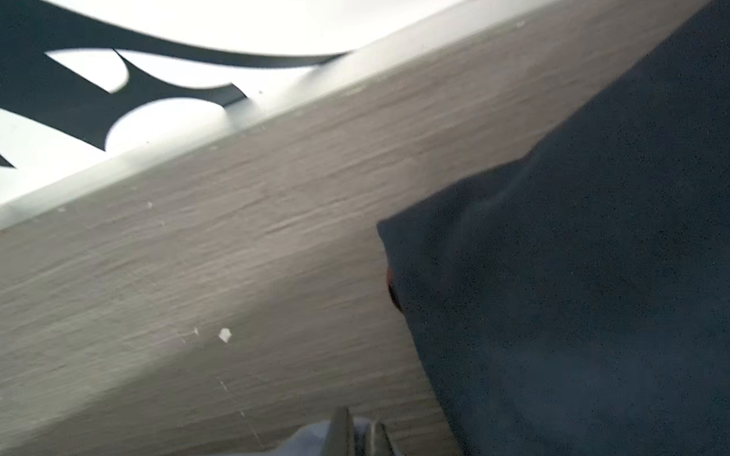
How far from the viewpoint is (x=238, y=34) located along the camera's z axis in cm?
22.3

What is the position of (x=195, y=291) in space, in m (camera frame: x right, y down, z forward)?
(-0.104, 0.036, 0.244)

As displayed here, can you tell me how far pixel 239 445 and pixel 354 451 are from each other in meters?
0.158

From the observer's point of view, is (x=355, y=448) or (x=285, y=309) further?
(x=285, y=309)

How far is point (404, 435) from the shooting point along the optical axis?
182mm

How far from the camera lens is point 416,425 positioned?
0.594ft

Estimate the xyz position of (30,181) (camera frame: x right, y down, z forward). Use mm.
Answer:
(-262, -35, 315)

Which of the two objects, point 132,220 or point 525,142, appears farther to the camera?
point 132,220

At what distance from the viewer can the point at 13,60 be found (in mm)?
218

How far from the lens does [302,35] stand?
9.03 inches

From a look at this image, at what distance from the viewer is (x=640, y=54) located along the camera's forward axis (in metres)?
0.175

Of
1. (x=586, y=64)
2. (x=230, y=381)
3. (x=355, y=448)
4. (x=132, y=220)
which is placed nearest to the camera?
(x=355, y=448)

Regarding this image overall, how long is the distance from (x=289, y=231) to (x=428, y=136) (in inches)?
3.69

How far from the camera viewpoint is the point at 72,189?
1.022 ft

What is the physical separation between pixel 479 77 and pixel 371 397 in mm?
164

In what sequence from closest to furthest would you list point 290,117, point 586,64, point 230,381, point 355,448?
point 355,448, point 586,64, point 230,381, point 290,117

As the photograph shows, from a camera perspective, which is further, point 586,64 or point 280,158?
point 280,158

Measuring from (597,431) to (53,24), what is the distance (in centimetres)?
29.1

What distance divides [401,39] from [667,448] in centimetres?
21.5

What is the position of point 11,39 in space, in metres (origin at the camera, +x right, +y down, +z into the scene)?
(-0.182, -0.091, 0.206)

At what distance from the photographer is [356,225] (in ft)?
0.696

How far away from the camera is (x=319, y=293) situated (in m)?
0.212

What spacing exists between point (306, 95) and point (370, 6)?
0.063 m
